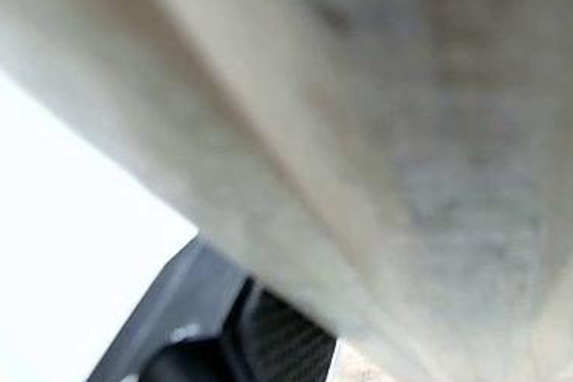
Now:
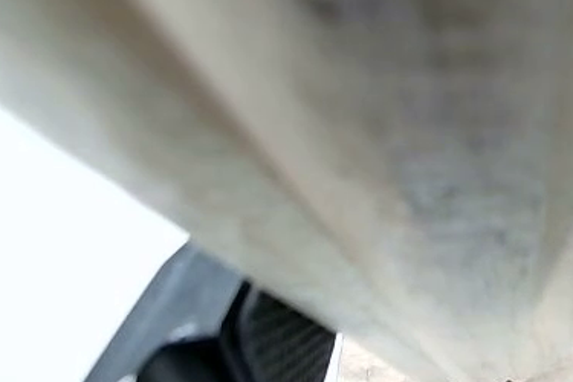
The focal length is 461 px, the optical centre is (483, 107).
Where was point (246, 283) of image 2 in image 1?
on the gripper
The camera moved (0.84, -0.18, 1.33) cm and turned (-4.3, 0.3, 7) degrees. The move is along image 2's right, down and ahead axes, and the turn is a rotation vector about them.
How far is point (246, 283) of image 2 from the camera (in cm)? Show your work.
In image 1: it moves with the camera, so can't triangulate
Depth ~ 5.9 cm
